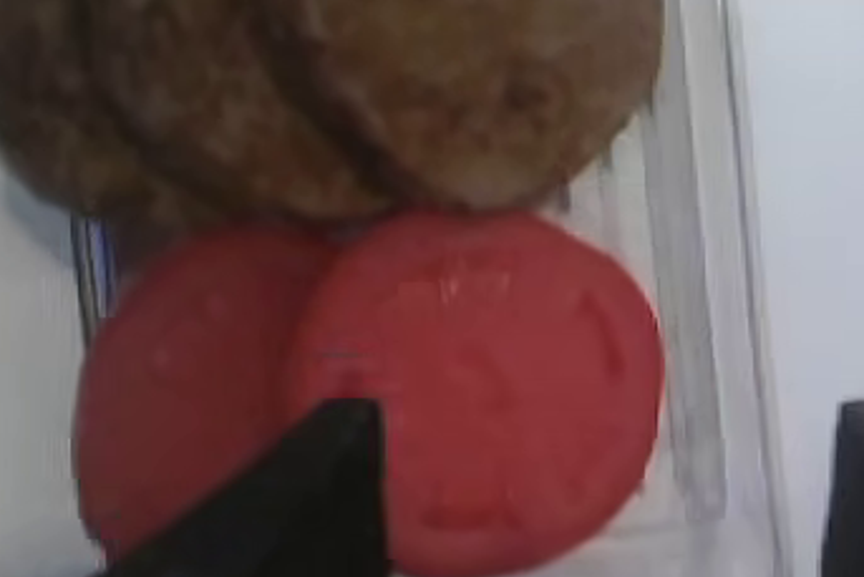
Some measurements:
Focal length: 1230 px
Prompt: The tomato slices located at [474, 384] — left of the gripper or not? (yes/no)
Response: yes

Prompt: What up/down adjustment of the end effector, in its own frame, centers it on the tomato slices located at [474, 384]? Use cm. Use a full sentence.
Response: For the arm to point straight at the tomato slices located at [474, 384], its up/down shift in the tool frame is 5.6cm down.

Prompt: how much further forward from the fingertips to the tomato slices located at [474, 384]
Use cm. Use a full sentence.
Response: Only counting the approach direction, the tomato slices located at [474, 384] is forward of the fingertip plane by 12.6cm.

